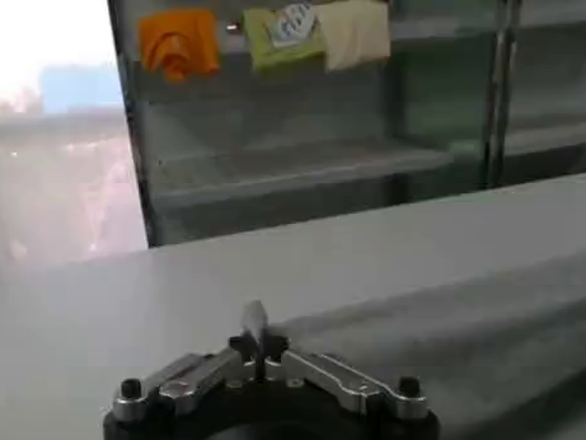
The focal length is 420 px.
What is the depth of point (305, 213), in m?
1.580
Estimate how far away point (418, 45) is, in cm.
126.0
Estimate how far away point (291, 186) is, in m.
1.143
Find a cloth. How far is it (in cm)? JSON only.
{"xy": [177, 31], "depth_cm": 96.8}
